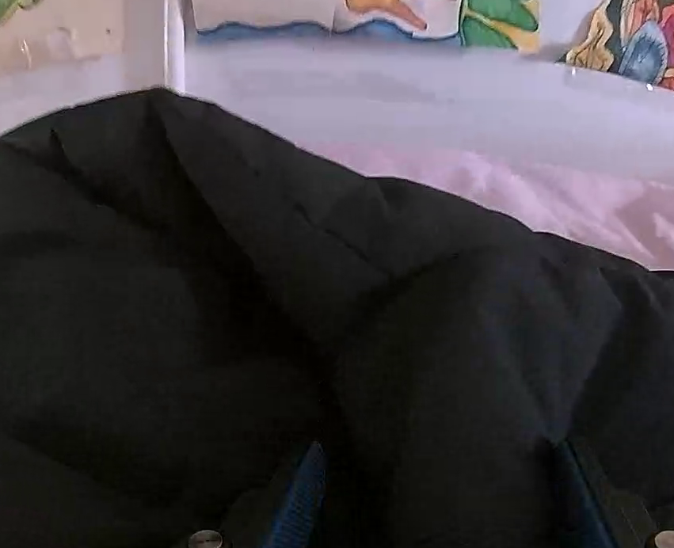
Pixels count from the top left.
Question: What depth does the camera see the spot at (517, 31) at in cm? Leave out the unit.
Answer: 32.6

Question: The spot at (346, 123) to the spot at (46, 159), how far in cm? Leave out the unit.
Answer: 25.2

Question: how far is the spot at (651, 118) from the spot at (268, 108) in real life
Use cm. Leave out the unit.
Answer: 33.8

